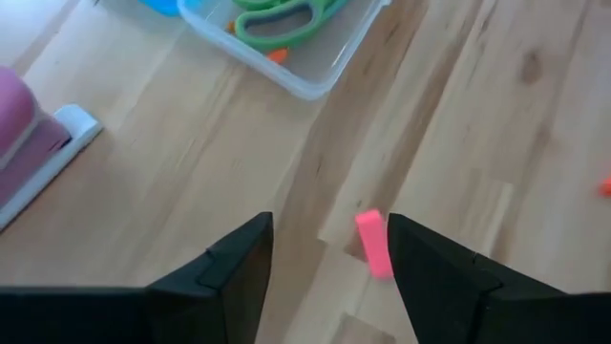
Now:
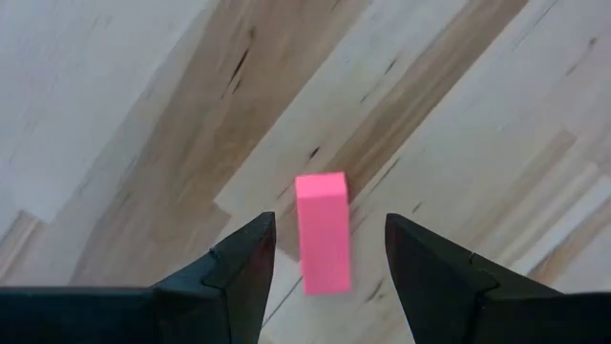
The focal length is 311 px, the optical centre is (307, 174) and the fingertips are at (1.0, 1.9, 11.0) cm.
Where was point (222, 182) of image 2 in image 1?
[321, 224]
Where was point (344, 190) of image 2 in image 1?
[379, 216]
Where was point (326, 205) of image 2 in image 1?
[373, 226]
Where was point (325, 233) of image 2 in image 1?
[376, 240]
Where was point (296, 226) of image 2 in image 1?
[361, 240]
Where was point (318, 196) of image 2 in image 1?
[367, 222]
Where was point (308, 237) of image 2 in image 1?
[369, 244]
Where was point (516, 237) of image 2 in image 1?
[473, 235]
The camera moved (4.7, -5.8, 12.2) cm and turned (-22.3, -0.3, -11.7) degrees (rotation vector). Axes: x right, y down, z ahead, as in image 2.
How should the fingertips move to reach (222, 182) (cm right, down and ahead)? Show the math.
In image 1: (321, 224)
Lens distortion: small
Corrected for the turn = (321, 224) rotated by (22.3, 0.3, 11.7) degrees = (325, 104)
Disparity in x = 325 - 222 = 103 px
Pixels from centre = 325 - 307 = 18 px
Depth = (focal length * move right - pixels from centre * move ahead) / disparity = (311 * 4.7 - 18 * 12.2) / 103 = (1461.7 - 219.6) / 103 = 1242.1 / 103 = 12.1 cm
Right of the camera = (x - centre x) * depth / focal length = (222 - 307) * 12.1 / 311 = -3.3 cm
Down from the camera = (y - centre y) * depth / focal length = (182 - 174) * 12.1 / 311 = 0.3 cm
Offset = (right, down, depth) - fingertips = (-3.3, 0.3, 12.1) - (1.0, 1.9, 11.0) = (-4.3, -1.6, 1.1) cm
Would closing now pinch that exact spot? no
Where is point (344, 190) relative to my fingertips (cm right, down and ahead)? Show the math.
In image 1: (379, 216)
Lens distortion: small
Corrected for the turn = (379, 216) rotated by (22.3, 0.3, 11.7) degrees = (384, 108)
Disparity in y = 108 - 190 = -82 px
Pixels from centre = 108 - 174 = -66 px
Depth = (focal length * move down - pixels from centre * move ahead) / disparity = (311 * (-5.8) - (-66) * 12.2) / (-82) = (-1803.8 - (-805.2)) / (-82) = -998.6 / (-82) = 12.2 cm
Right of the camera = (x - centre x) * depth / focal length = (344 - 307) * 12.2 / 311 = 1.5 cm
Down from the camera = (y - centre y) * depth / focal length = (190 - 174) * 12.2 / 311 = 0.6 cm
Offset = (right, down, depth) - fingertips = (1.5, 0.6, 12.2) - (1.0, 1.9, 11.0) = (0.5, -1.3, 1.2) cm
Would closing now pinch that exact spot? no
